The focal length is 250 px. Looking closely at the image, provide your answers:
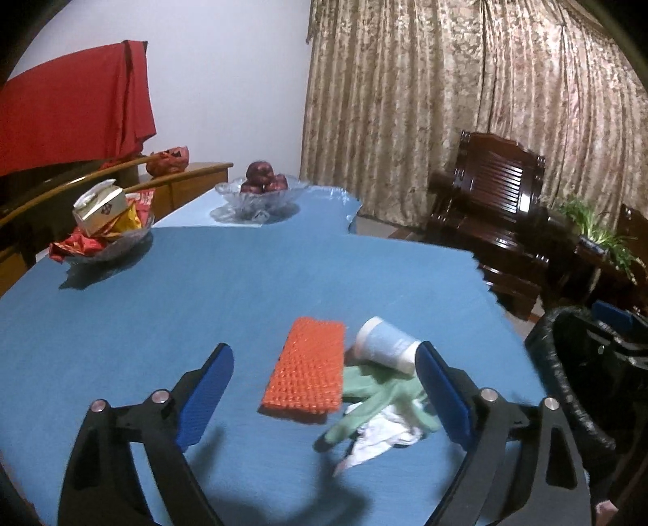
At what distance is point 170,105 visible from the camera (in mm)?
1081

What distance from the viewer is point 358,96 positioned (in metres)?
1.835

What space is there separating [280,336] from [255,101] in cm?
210.1

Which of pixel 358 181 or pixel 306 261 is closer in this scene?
pixel 306 261

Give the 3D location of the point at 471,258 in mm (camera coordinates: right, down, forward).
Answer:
(337, -37, 492)

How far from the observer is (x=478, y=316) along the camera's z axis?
341mm

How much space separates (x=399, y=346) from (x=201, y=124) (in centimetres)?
185.8

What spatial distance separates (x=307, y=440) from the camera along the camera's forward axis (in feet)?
0.604

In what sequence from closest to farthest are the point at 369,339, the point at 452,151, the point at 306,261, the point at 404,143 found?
1. the point at 369,339
2. the point at 306,261
3. the point at 452,151
4. the point at 404,143

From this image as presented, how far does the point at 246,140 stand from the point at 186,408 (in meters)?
2.140

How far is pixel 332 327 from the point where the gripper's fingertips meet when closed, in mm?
155

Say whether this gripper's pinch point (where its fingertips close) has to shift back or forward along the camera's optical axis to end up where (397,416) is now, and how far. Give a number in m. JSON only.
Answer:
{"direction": "forward", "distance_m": 0.050}

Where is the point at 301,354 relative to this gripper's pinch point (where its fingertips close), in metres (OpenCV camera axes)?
(-0.022, 0.046, 0.112)

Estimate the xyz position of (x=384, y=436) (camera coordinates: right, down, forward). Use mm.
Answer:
(52, 136, 172)

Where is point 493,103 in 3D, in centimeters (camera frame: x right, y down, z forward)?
(130.0, -131.1, 120.5)

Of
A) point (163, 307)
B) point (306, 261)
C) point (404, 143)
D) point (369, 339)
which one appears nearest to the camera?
point (369, 339)

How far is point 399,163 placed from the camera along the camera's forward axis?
1955 mm

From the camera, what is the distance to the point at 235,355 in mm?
262

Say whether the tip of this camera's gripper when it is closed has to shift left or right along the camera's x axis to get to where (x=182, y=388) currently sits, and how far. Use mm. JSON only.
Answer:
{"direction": "left", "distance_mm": 50}

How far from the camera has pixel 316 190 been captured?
0.973m

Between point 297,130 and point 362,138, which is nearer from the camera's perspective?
point 362,138

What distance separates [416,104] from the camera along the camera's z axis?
5.353ft

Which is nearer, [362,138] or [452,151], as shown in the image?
[452,151]

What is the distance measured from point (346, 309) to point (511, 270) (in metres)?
1.205

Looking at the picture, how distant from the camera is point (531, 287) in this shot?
0.983 meters

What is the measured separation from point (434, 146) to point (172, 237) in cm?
202.7
